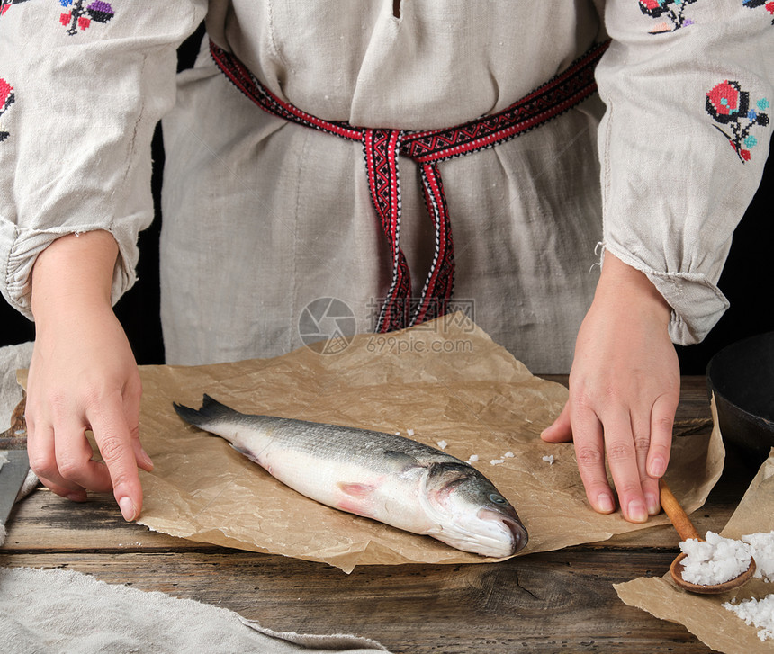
How do the crumpled paper seen at (x=381, y=399) and the wooden spoon compare, which is closer to the camera?
wooden spoon
